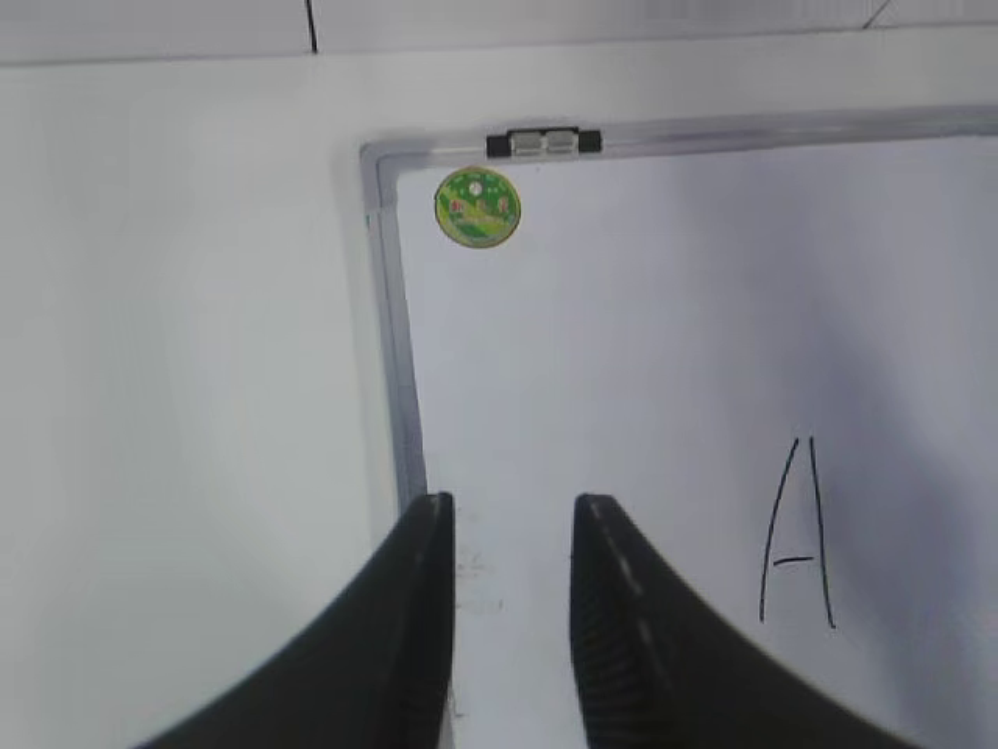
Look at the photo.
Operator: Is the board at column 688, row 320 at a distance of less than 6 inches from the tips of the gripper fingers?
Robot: No
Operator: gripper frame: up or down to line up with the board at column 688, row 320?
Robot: Down
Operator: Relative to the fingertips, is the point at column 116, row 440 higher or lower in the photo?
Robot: Higher
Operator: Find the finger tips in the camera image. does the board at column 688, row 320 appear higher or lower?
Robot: Higher
